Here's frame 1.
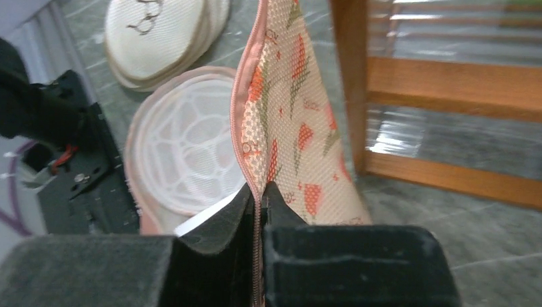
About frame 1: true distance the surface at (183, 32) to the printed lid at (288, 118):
10 inches
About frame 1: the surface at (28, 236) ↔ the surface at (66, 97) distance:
8 inches
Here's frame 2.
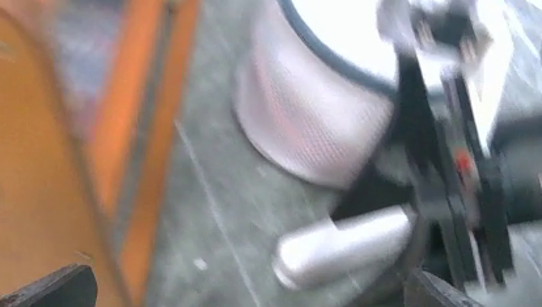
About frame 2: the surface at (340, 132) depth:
16 inches
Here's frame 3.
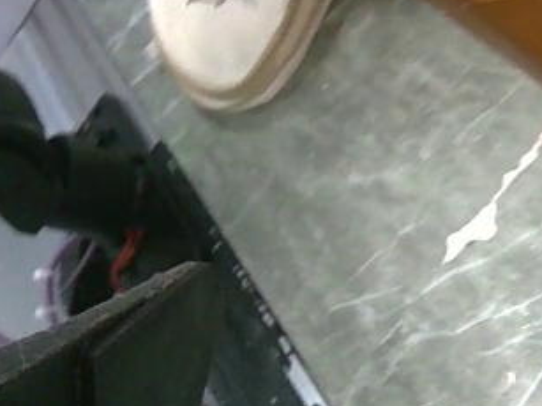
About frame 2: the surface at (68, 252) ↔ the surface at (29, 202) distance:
2 inches
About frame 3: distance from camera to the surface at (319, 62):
19 inches
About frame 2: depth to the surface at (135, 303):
15 inches
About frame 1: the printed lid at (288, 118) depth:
6 inches
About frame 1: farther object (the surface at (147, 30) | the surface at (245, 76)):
The surface at (147, 30)
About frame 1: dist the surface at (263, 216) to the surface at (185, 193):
9 inches
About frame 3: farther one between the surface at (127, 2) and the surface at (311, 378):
The surface at (127, 2)
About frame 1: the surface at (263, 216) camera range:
4 inches
